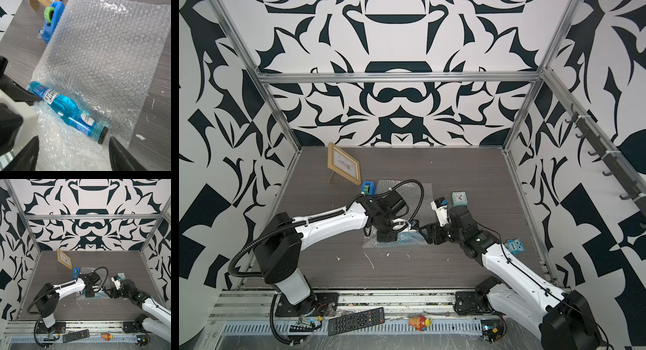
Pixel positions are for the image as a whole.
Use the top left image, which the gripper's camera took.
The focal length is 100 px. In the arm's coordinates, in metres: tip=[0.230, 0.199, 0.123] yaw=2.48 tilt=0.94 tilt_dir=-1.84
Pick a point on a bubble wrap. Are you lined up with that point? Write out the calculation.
Bubble wrap: at (106, 51)
Where the gripper would land if lowered vertically: (100, 135)
Error right in the image ≈ 0.026 m
Error up in the image ≈ 0.166 m
Image right, in the arm's axes = (cos(yaw), sin(yaw)) = (cos(2.48), sin(2.48)) = (-0.789, 0.614)
Image up, in the arm's axes = (-sin(yaw), cos(yaw)) = (-0.614, -0.789)
Move = error right × image right + error up × image up = 0.026 × (-0.789, 0.614) + 0.166 × (-0.614, -0.789) = (-0.122, -0.115) m
Target = tip + move = (0.230, 0.199) + (-0.122, -0.115) = (0.108, 0.084) m
Length of the move = √((-0.122)² + (-0.115)²) = 0.168 m
Lined up (within 0.02 m)? 0.168 ≥ 0.02, so no
